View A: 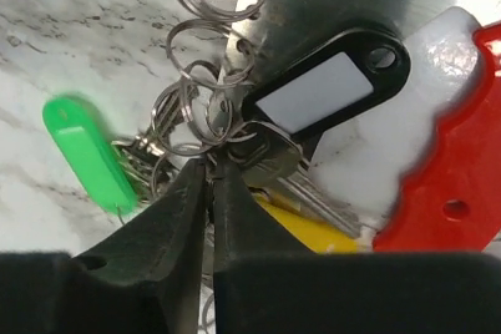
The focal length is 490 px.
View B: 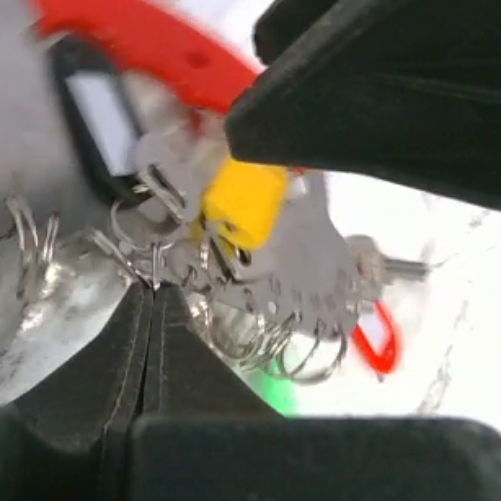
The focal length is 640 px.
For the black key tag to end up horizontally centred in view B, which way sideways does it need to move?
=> right
